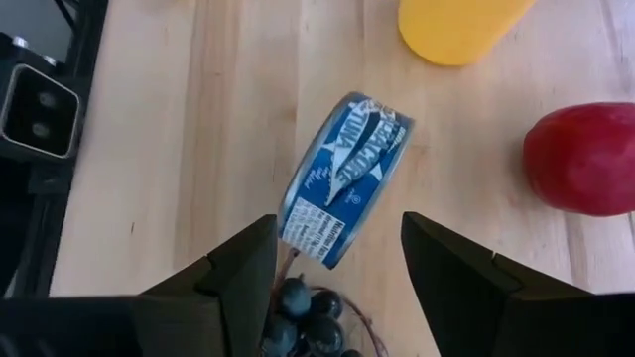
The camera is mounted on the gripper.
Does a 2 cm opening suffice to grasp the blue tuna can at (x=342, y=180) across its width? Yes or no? No
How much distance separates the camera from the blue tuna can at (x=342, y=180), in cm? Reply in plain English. Seen from the camera, the blue tuna can at (x=342, y=180) lies at a depth of 12.6 cm.
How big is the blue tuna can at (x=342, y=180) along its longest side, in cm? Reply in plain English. The longest measurement of the blue tuna can at (x=342, y=180) is around 7.4 cm.
